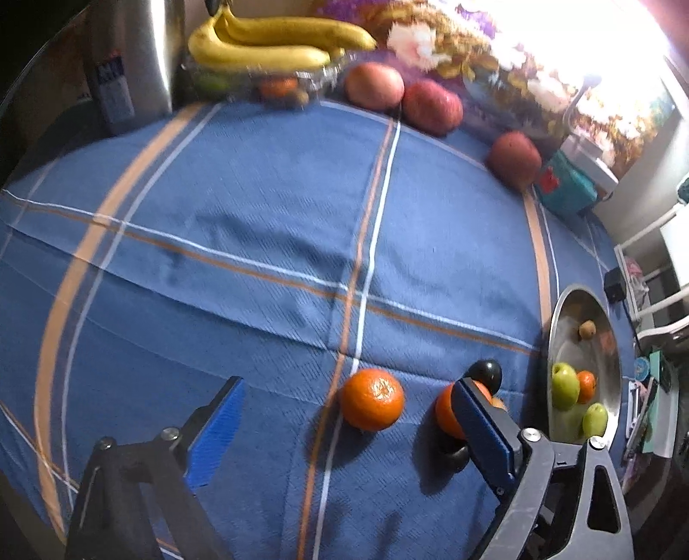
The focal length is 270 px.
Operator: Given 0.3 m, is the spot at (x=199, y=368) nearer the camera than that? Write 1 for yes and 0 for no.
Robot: 1
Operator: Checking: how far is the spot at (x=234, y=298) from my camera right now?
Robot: 0.156 m.
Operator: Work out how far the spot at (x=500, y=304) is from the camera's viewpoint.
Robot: 0.209 m.
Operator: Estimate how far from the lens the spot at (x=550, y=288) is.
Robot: 0.240 m.
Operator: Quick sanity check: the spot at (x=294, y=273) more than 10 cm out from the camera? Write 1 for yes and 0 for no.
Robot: 1
